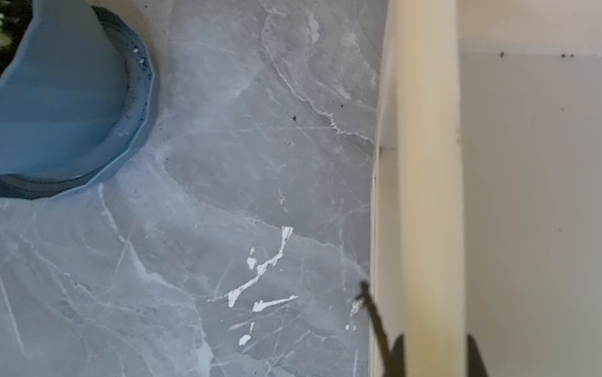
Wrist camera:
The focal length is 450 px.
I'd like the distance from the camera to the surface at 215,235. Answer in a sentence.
It's 354 mm away.
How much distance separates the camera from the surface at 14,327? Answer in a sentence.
It's about 364 mm away.
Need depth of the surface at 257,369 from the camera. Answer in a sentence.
I'd say 339 mm.
